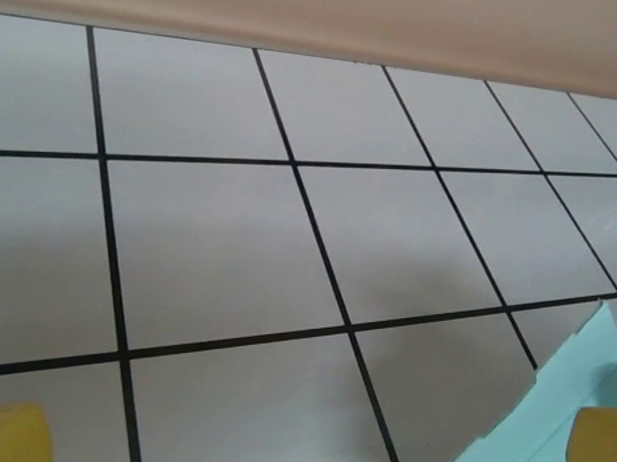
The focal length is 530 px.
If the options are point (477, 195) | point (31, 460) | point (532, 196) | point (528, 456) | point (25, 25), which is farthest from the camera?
point (532, 196)

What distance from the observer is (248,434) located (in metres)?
0.198

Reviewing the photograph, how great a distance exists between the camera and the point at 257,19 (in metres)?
0.358

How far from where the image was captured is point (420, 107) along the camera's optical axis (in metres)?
0.374

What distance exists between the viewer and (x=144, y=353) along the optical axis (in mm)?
202

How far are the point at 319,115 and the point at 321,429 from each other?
190mm

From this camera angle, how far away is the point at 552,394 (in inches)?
7.22

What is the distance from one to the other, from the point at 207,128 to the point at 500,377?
0.649ft

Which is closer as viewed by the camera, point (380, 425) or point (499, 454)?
point (499, 454)

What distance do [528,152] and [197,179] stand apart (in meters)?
0.255

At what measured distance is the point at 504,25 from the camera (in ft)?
1.413

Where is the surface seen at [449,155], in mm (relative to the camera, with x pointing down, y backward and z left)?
(-51, -353, -94)

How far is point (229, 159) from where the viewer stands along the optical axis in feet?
0.911

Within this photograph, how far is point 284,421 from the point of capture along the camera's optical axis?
0.677 ft

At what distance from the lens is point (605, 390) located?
0.193 meters

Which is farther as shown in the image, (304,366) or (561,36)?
(561,36)

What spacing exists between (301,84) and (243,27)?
0.204ft

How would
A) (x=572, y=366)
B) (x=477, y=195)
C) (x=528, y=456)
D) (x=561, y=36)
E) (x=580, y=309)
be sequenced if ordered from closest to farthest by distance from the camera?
(x=572, y=366) → (x=528, y=456) → (x=580, y=309) → (x=477, y=195) → (x=561, y=36)

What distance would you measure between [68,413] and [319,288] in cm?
11.8

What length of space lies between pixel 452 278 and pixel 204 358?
14.4 cm

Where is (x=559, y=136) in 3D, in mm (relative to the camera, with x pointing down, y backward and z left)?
(-76, -423, -200)

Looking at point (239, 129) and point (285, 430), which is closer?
point (285, 430)

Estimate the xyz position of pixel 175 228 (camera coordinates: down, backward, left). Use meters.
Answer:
(-0.001, -0.240, 0.061)
